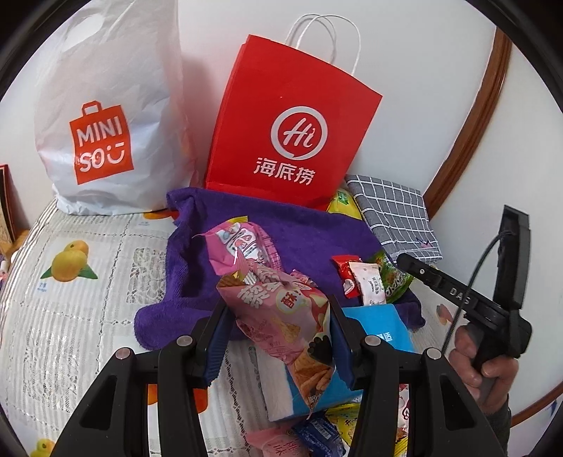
Distance of pixel column 438, row 200 from the lens? In centimetres, please. Roughly is fine. Format: JSON
Answer:
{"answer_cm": 58}
Distance of pixel column 260, row 176 from the lens? In centimetres, please. Roughly is fine. Format: JSON
Answer:
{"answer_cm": 32}
Who's farther from the camera here, pixel column 137, row 317 or pixel column 174, row 142? Format: JSON
Answer:
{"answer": "pixel column 174, row 142"}
Work out how far pixel column 316, row 383 is from the camera's viewpoint. In centimetres, please. Roughly is fine. Format: JSON
Answer:
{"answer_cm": 8}
Report the depth value at pixel column 190, row 112. In centimetres, please. Roughly is fine. Format: JSON
Answer:
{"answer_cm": 30}
Work out how far pixel column 208, row 142 is from the camera's viewpoint. In centimetres, please. Roughly is fine. Format: JSON
Answer:
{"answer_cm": 35}
How far is it from pixel column 208, row 142 over to pixel column 438, row 200? In centimetres, please. Roughly is fine. Format: JSON
Answer:
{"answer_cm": 72}
